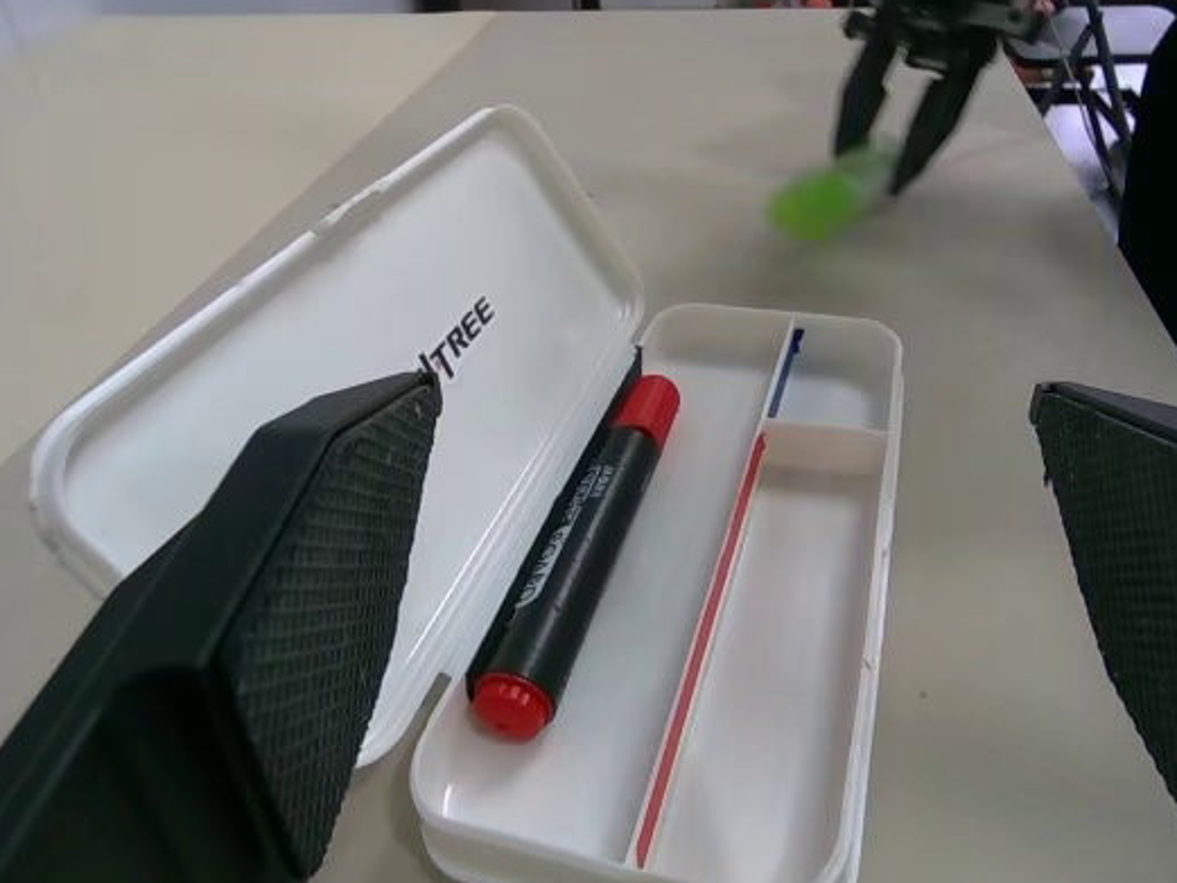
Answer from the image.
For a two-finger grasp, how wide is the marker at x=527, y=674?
~1.6 centimetres
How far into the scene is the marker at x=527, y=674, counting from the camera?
~18.9 centimetres
